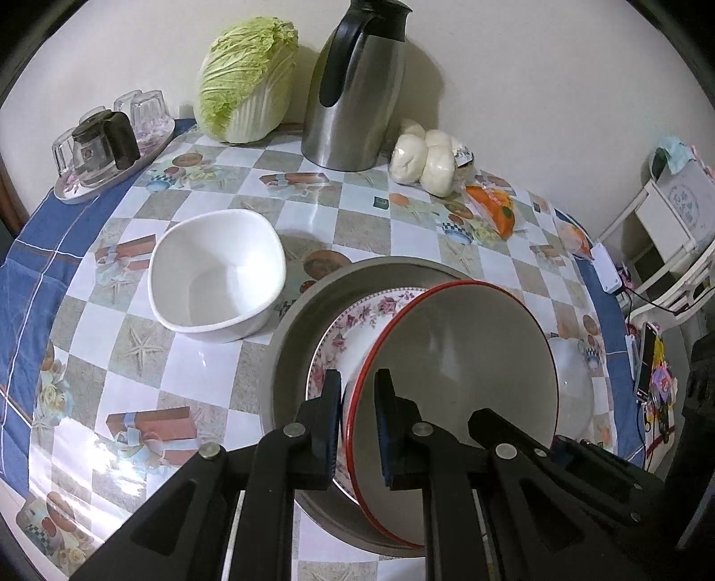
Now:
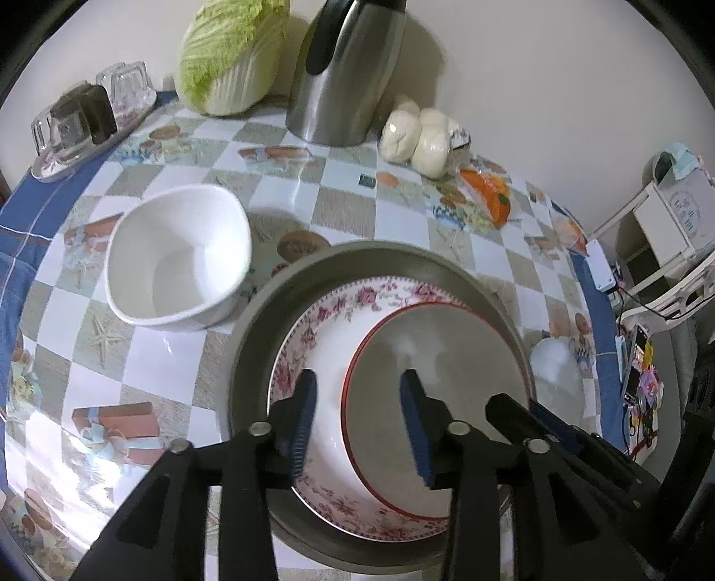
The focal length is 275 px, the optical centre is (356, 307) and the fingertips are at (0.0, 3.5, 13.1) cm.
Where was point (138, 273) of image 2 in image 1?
[175, 289]
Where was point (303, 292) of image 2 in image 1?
[332, 303]
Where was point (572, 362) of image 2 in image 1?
[581, 362]
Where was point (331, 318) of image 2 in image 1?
[358, 325]
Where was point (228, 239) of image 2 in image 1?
[261, 258]
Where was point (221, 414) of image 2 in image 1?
[264, 415]
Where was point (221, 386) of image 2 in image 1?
[261, 389]
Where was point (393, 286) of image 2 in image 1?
[410, 296]
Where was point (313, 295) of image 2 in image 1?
[341, 305]
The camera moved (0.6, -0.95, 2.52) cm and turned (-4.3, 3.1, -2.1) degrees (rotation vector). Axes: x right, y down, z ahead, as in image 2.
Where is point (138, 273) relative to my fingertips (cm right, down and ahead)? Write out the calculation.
Same point in image 1: (175, 289)
Lens distortion: too large to triangulate
Depth by eye ~ 16.9 cm
Right of the camera ~ -17.7 cm
Down from the camera ~ -2.7 cm
Offset = (right, down, depth) - fingertips = (-17.7, -2.7, 16.9) - (0.0, 3.5, 13.1) = (-17.7, -6.2, 3.8) cm
Would the fingertips close on that exact spot? no
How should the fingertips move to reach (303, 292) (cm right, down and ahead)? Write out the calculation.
Same point in image 1: (332, 303)
Lens distortion: too large to triangulate
Depth by eye ~ 17.1 cm
Right of the camera = (x - centre x) * depth / focal length = (303 - 356) * 17.1 / 275 = -3.3 cm
Down from the camera = (y - centre y) * depth / focal length = (292 - 307) * 17.1 / 275 = -0.9 cm
Offset = (right, down, depth) - fingertips = (-3.3, -0.9, 17.1) - (0.0, 3.5, 13.1) = (-3.3, -4.4, 4.0) cm
Would the fingertips close on that exact spot? no
